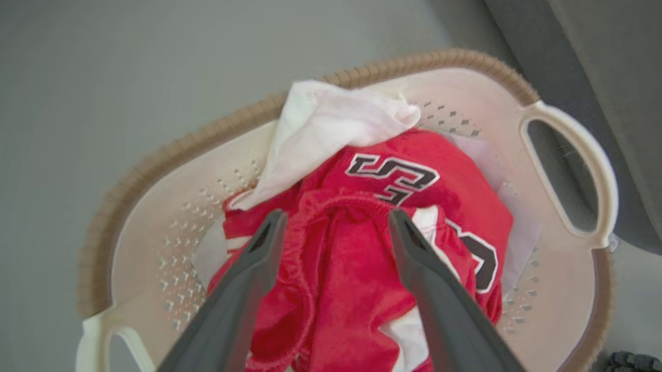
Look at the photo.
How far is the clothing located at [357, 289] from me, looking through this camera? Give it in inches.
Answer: 5.5 in
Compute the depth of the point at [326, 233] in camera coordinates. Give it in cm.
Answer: 14.9 cm
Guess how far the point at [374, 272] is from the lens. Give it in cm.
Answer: 14.4 cm
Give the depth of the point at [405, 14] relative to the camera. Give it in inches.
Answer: 13.7 in
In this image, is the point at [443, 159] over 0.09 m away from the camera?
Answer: yes
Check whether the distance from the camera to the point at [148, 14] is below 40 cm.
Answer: yes
